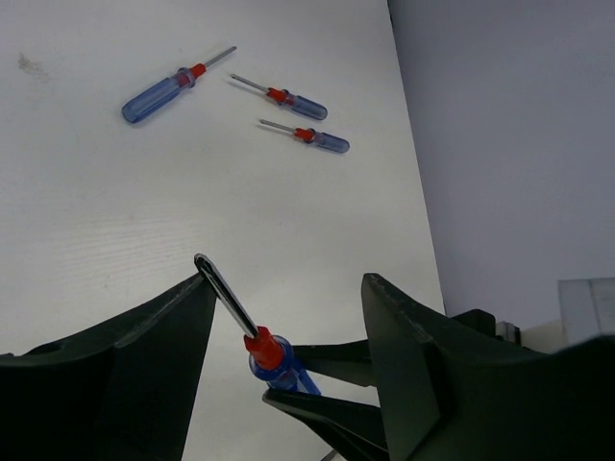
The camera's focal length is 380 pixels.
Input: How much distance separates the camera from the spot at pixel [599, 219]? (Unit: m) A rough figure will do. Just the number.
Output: 0.59
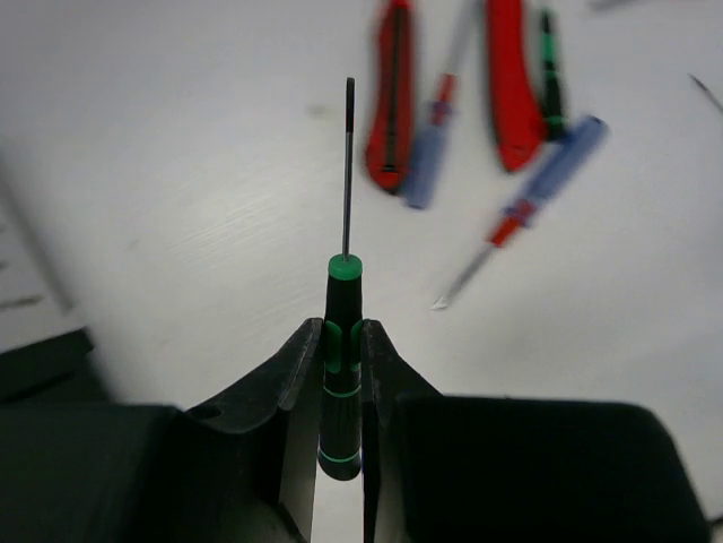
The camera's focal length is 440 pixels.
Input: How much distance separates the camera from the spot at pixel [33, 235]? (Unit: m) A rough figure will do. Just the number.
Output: 0.36
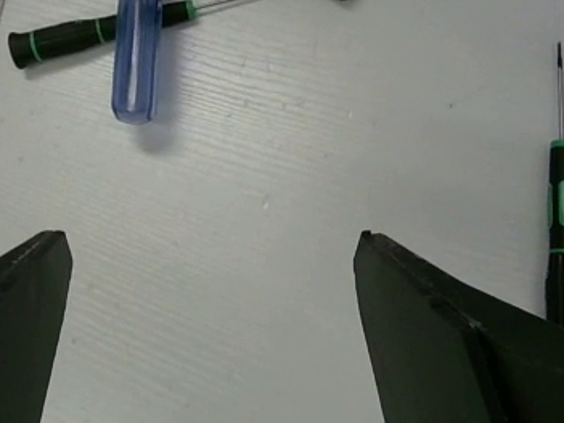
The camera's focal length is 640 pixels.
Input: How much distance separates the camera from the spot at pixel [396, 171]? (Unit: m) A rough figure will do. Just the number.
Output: 0.30
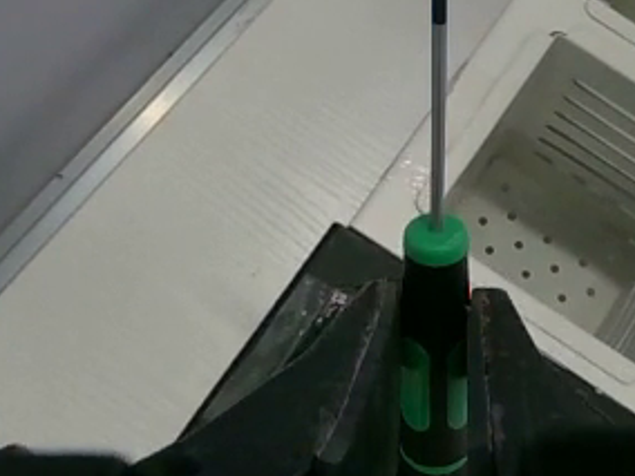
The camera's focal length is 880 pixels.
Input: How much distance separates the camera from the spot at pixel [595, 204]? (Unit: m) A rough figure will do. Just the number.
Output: 0.34
